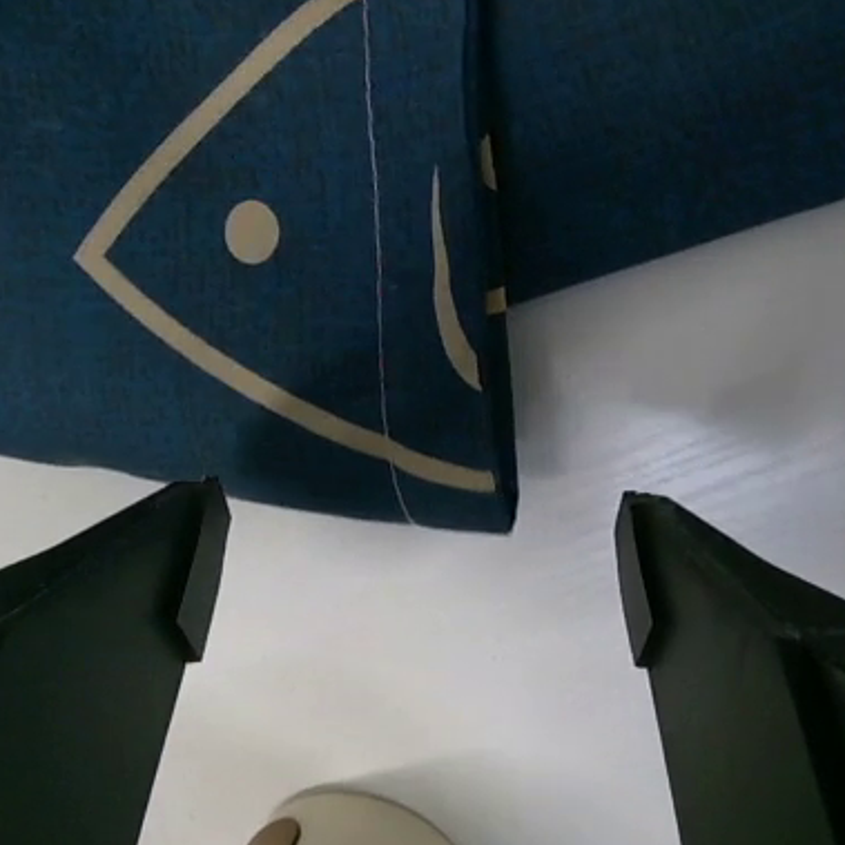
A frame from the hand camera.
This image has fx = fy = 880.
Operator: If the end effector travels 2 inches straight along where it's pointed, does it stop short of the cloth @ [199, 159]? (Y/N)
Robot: Y
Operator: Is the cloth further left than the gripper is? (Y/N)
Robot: Y
